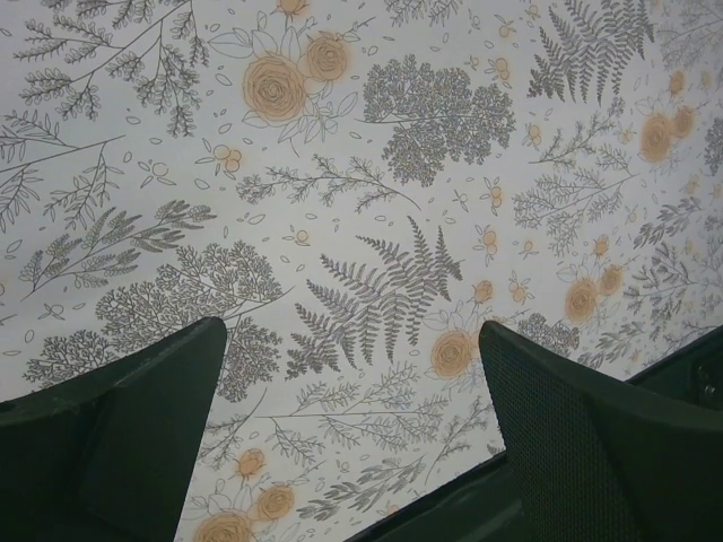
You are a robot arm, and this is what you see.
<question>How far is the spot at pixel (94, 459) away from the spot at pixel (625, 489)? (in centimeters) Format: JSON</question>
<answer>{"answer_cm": 8.9}</answer>
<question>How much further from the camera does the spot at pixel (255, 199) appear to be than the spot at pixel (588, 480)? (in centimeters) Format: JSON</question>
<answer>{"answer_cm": 19.9}</answer>
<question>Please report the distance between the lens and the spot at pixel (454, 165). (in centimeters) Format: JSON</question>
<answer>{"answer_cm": 33.3}</answer>
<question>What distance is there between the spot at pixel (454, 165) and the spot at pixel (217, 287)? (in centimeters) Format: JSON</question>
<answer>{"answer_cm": 19.3}</answer>
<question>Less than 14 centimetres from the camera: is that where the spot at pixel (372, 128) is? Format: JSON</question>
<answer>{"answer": false}</answer>
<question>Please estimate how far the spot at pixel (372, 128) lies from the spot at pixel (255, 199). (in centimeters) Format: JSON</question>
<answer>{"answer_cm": 9.4}</answer>
